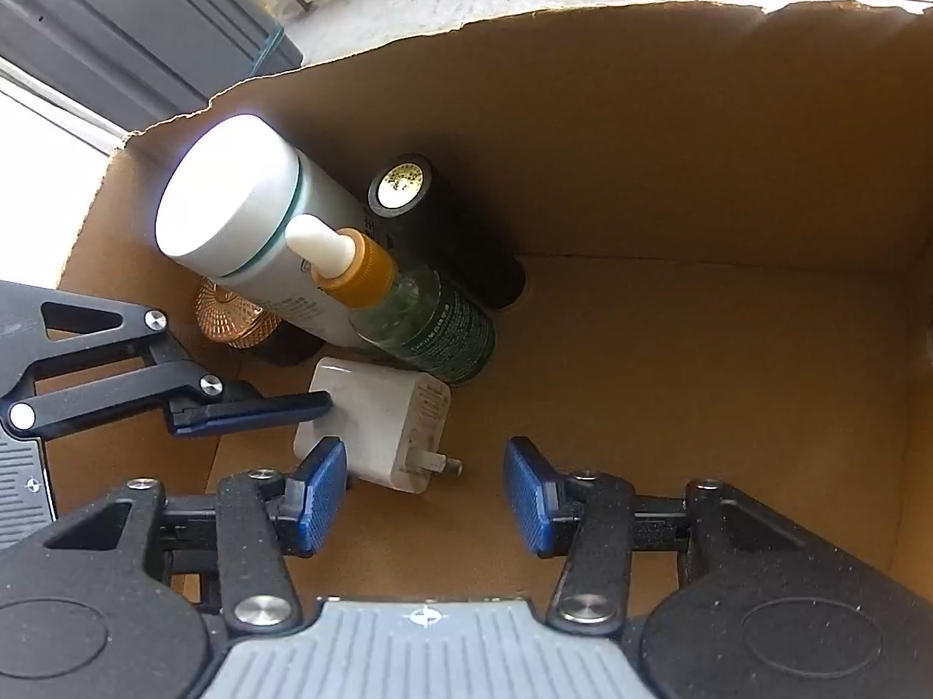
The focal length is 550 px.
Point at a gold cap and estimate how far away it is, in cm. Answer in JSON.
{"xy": [366, 282], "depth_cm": 15.2}
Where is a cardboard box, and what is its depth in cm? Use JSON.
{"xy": [741, 194], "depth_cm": 13.3}
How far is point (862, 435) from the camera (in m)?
0.127
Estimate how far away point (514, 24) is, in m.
0.109
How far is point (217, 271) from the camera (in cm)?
15.5
